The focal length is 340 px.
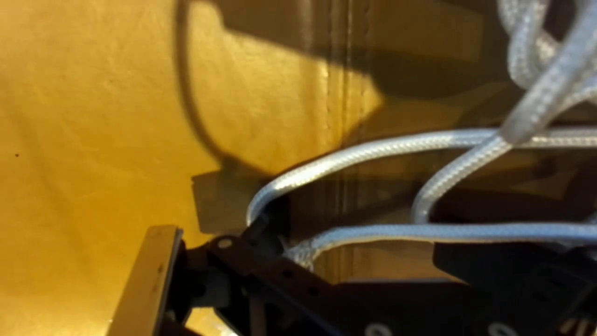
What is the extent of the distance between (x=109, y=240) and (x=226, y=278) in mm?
81

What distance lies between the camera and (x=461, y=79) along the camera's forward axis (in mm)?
118

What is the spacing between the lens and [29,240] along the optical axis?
6.40 inches

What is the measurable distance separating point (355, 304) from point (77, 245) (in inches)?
5.64

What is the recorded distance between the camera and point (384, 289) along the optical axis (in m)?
0.09

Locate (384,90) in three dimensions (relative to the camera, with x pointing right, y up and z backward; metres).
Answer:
(0.031, 0.027, -0.121)

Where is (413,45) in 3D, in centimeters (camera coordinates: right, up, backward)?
(3.8, 4.1, -11.3)

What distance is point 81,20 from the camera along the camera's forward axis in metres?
0.12

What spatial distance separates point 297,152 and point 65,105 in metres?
0.09

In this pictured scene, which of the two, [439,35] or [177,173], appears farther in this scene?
[177,173]

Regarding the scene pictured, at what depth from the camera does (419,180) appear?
140 millimetres

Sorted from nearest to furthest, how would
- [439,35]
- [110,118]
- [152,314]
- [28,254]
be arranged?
[152,314] → [439,35] → [110,118] → [28,254]

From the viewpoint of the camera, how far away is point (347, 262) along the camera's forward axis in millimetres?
167

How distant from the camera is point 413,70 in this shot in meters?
0.12

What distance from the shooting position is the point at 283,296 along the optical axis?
0.09 m

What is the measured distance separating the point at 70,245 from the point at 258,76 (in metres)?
0.12

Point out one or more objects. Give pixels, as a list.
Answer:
- cord strand (382,231)

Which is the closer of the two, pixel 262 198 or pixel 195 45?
pixel 195 45
